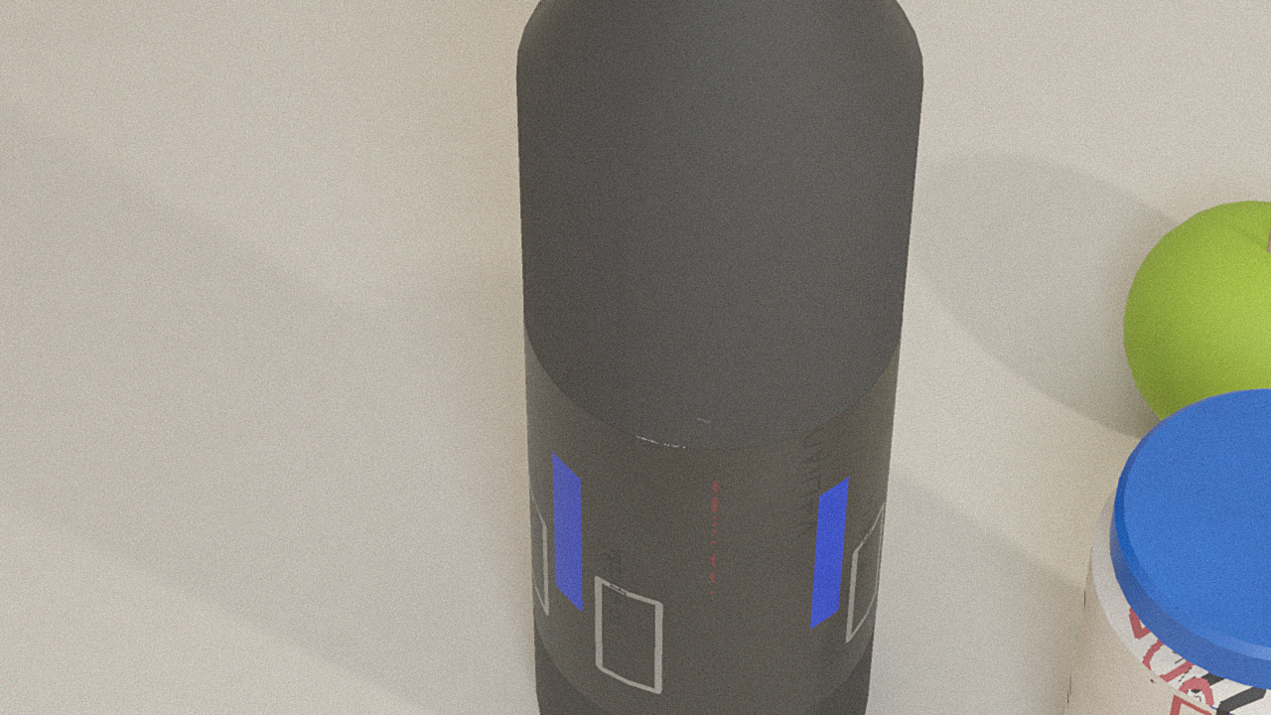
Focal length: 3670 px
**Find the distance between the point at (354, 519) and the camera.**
100.4 centimetres

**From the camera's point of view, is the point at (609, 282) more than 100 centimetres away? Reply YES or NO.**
NO

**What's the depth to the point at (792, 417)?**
81.9 centimetres

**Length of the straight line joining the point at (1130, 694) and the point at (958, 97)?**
30.6 centimetres

